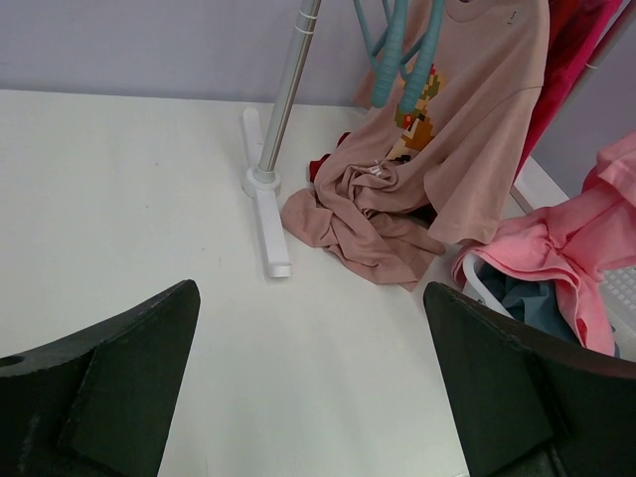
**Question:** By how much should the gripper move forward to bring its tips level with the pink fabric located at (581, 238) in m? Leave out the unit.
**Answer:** 0.217

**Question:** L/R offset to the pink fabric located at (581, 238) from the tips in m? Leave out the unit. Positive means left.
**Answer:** -0.310

